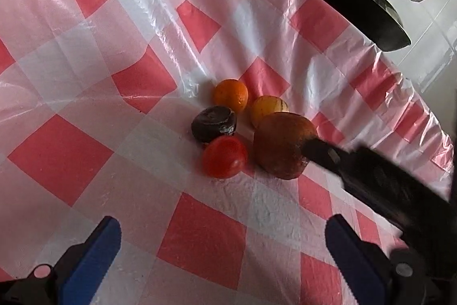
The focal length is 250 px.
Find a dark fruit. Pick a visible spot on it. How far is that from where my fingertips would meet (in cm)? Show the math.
Where the fingertips would meet: pixel (223, 213), depth ≈ 13.1 cm
Dark fruit: pixel (213, 124), depth ≈ 21.3 cm
Forward = object depth − fingertip depth = 21.3 − 13.1 = 8.2 cm
Right of the fingertips ≈ -0.8 cm
Down from the fingertips ≈ -5.6 cm
Distance = √(forward² + right² + down²) = √(8.2² + (-0.8)² + (-5.6)²) = 10.0 cm
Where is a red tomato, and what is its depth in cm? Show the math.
Pixel: (223, 156)
Edge pixels: (201, 158), (248, 157)
Size in pixels = √((248 − 201)² + (158 − 157)²) = 47 px
True size ≈ 3.8 cm
Depth = focal length × true size ÷ size in pixels = 250 × 3.8 ÷ 47 = 20.2 cm
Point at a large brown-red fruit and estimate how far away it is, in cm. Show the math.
Pixel: (281, 143)
Edge pixels: (269, 174), (294, 112)
Size in pixels = √((294 − 269)² + (174 − 112)²) = 67 px
True size ≈ 6.2 cm
Depth = focal length × true size ÷ size in pixels = 250 × 6.2 ÷ 67 = 23.1 cm
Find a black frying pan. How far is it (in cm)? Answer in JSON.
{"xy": [365, 3], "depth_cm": 38.4}
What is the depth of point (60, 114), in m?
0.16
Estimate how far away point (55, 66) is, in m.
0.13
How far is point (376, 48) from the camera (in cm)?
24.5
